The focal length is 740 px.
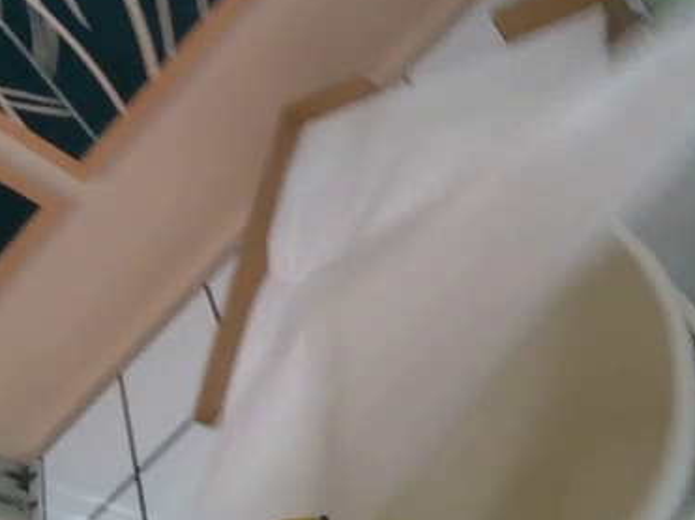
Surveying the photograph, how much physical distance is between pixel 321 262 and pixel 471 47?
17.9 cm

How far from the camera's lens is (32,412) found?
23.45 inches

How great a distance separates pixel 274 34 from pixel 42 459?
14.55 inches

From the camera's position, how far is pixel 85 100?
18.64 inches

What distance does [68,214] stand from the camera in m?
0.51

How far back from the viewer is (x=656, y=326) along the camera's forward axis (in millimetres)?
135

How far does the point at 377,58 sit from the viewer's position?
526mm

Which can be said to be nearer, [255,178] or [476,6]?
[476,6]

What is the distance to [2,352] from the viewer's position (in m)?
0.56

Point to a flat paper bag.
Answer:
(476,270)

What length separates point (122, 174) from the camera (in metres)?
0.51

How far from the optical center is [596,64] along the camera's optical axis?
0.32 metres

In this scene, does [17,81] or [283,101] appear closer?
[17,81]

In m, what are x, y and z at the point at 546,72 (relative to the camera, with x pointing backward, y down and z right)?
(-0.342, -0.085, 0.090)

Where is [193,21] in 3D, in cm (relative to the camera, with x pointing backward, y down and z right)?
(-47.0, -15.1, -9.7)

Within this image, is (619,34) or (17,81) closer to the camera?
(619,34)

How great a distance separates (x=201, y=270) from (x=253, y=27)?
179 millimetres

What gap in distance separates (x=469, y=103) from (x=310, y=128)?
116 mm
